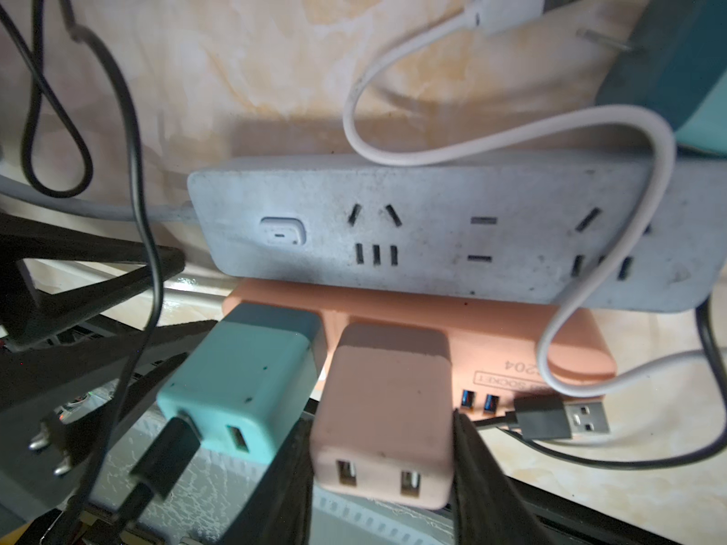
(1) What would you say the width of the teal charger at (x=242, y=384) is (m)?
Solution: The teal charger at (x=242, y=384) is roughly 0.044 m across.
